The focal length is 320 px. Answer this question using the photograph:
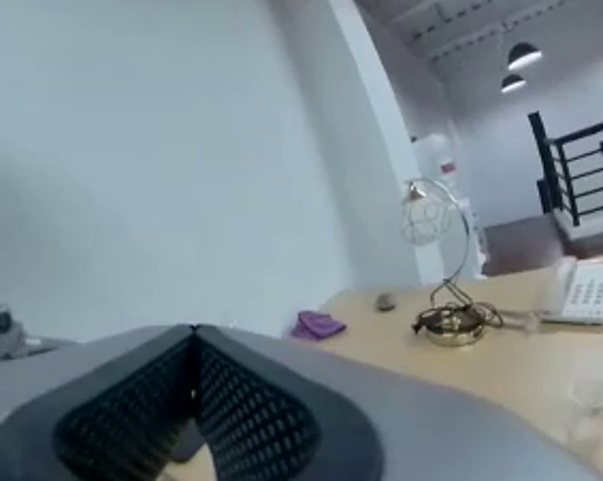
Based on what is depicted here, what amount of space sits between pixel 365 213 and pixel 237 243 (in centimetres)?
78.4

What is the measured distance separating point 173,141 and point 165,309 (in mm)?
453

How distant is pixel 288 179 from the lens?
4.045 feet

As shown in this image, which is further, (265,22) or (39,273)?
(265,22)

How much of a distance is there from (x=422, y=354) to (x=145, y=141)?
34.28 inches

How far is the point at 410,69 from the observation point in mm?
3857

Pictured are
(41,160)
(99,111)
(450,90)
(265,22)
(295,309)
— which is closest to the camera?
(41,160)

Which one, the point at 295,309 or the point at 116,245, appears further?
the point at 295,309

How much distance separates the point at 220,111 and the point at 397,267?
1.055 metres

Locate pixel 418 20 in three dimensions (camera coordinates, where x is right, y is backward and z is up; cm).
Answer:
(179.2, -388.9, 287.6)

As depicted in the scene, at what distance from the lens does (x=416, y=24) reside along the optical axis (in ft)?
13.176

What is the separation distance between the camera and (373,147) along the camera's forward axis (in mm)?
1478

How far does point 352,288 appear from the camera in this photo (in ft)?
5.021

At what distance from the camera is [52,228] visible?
51.9cm

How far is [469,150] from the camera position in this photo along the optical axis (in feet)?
18.259

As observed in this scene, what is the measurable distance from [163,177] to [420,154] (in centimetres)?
178.7

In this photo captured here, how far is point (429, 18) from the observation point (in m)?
3.919

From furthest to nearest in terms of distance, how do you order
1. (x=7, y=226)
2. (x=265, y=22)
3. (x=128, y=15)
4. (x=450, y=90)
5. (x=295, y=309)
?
(x=450, y=90), (x=265, y=22), (x=295, y=309), (x=128, y=15), (x=7, y=226)

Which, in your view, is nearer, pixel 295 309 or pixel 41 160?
pixel 41 160

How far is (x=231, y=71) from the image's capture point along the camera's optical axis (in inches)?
41.31

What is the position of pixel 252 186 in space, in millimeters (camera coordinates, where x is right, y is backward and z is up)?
(-157, -1052, 178)

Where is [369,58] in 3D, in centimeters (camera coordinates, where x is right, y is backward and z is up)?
(41.9, -163.0, 96.2)

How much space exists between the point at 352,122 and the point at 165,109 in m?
0.957
